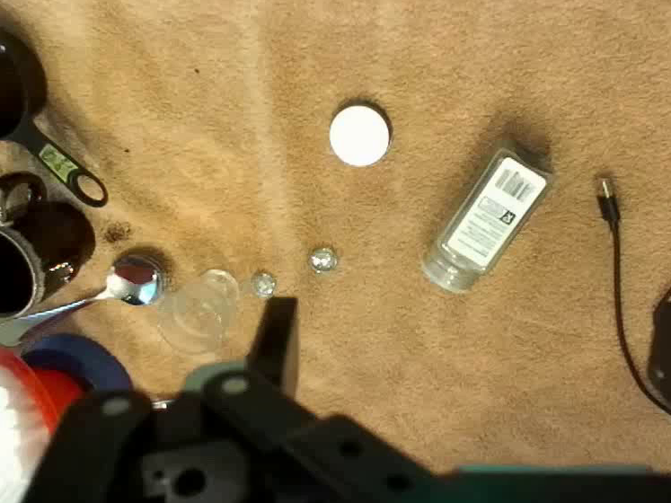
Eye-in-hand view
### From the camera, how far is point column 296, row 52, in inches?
17.9 in

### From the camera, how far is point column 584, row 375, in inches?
19.3 in

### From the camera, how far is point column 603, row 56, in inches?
16.3 in

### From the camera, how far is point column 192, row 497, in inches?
4.5 in

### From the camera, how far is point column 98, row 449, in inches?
3.8 in

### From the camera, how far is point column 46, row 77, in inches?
20.0 in

